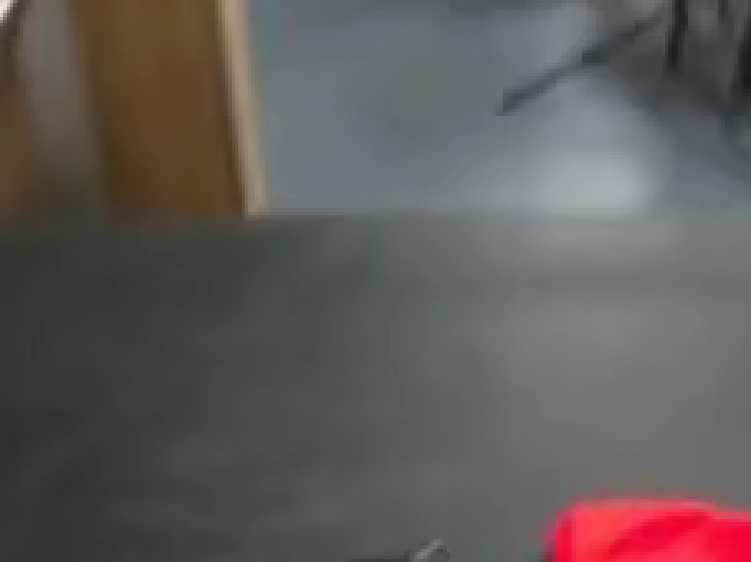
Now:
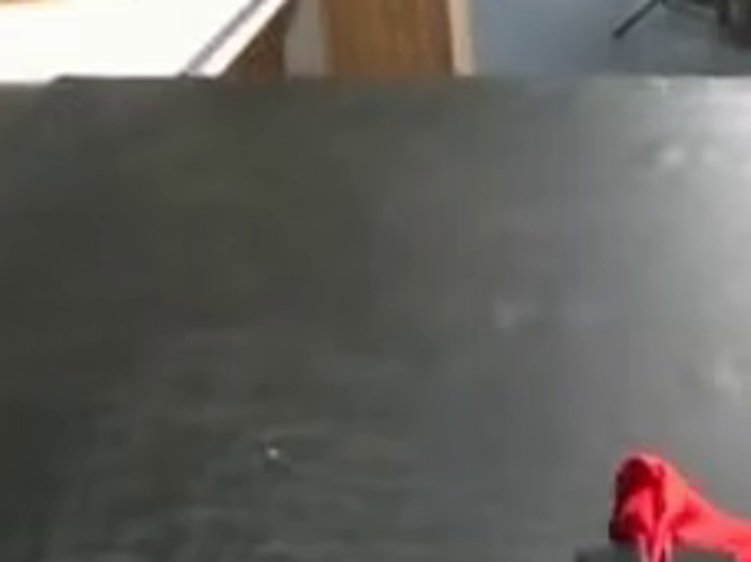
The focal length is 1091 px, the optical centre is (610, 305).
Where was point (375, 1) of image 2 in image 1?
out of view
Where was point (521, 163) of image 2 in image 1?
[314, 383]
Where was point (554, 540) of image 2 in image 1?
out of view
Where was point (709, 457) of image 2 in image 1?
out of view
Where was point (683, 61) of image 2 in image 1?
out of view
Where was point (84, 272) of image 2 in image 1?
out of view
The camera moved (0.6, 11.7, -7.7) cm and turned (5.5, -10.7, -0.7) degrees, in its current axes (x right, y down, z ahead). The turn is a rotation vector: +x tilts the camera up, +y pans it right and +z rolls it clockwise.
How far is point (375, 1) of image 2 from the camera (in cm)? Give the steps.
In image 1: out of view, so can't triangulate
Depth by eye ≈ 104.1 cm
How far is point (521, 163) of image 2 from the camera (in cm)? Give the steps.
In image 1: (314, 383)
Lens distortion: small
Without the rotation = (314, 383) rotated by (-5.5, 10.7, 0.7) degrees = (521, 483)
Disparity in y = 483 - 163 = 320 px
Pixels from centre = 483 - 305 = 178 px
Depth = (focal length × move down - pixels from centre × move ahead) / disparity = (1091 × 11.7 - 178 × (-7.7)) / 320 = (12764.7 - (-1370.6)) / 320 = 14135.3 / 320 = 44.2 cm
